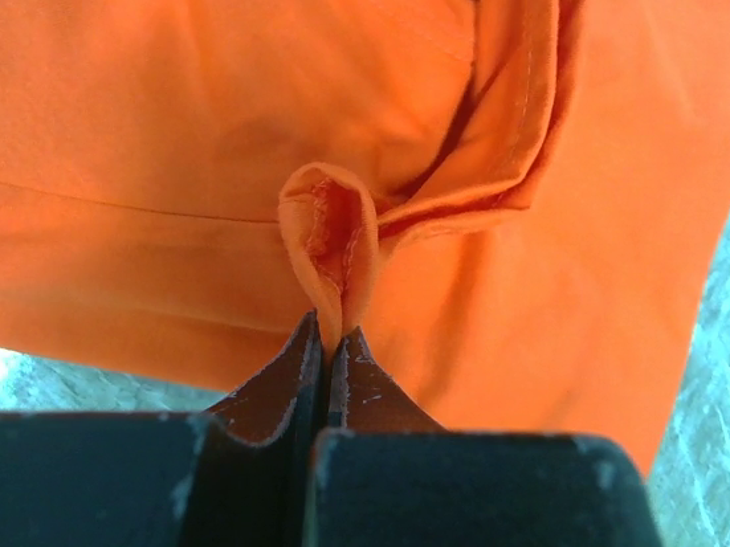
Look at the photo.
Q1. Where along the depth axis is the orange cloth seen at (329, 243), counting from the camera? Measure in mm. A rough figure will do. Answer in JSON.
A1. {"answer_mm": 138}

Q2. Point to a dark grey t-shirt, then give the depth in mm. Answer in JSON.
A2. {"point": null, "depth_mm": null}

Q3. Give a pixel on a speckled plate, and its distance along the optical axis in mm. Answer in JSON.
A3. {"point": null, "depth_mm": null}

